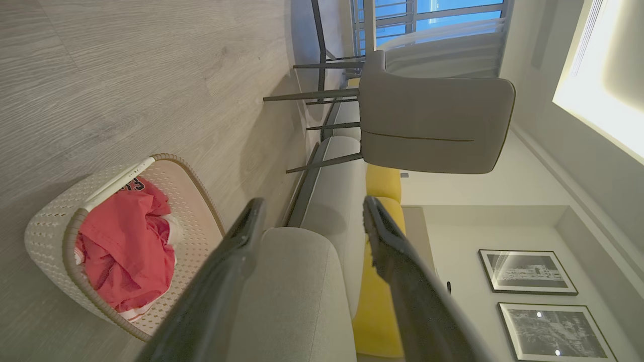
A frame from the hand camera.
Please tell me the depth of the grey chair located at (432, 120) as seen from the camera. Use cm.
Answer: 93.2
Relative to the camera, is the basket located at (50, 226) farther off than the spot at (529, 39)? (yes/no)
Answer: no
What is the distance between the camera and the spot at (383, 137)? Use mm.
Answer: 1053
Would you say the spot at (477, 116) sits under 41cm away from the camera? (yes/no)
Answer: no
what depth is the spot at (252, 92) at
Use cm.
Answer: 95.4
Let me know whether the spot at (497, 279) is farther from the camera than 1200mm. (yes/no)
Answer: yes
